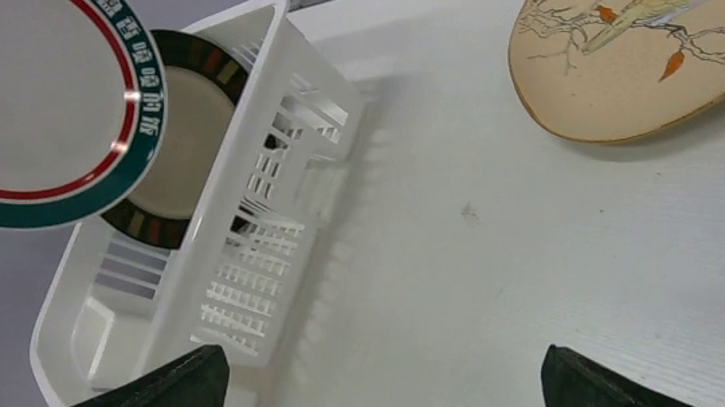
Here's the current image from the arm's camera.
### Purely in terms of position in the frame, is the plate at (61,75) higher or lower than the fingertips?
In the frame, the plate at (61,75) appears higher than the fingertips.

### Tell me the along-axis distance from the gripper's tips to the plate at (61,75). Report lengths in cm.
Roughly 28.5 cm ahead of the tips.

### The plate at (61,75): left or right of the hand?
Left, that's it.

